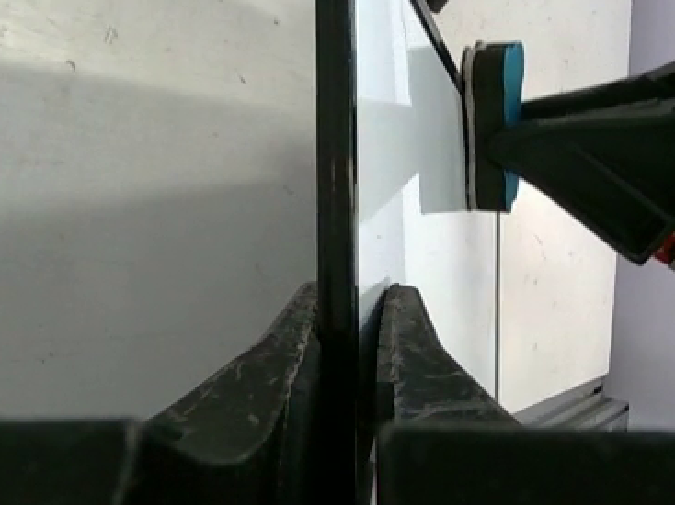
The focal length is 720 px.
Looking at this photo, what's the depth of pixel (379, 85)? Roughly is fine. Answer in a sentence.
Answer: Pixel (379, 85) lies at roughly 136 mm from the camera.
Which is farther away in this picture, pixel (230, 390) or pixel (503, 458)? Answer in a sentence.
Answer: Of pixel (230, 390) and pixel (503, 458), the more distant from the viewpoint is pixel (230, 390).
Figure out whether pixel (383, 213) or pixel (260, 33) is nearer the camera. Answer in a sentence.
Answer: In this photo, of pixel (260, 33) and pixel (383, 213), the one closer to the camera is pixel (383, 213).
Distance from pixel (260, 33) to pixel (379, 85)? Roughly is fine. Answer in a sentence.
Answer: The distance of pixel (379, 85) from pixel (260, 33) is about 198 mm.
Is pixel (501, 390) less than 230 mm out from the lens? Reply YES or NO.
Answer: NO.
Is pixel (556, 259) more than 300 mm from where the picture was taken? Reply YES or NO.
Answer: YES.
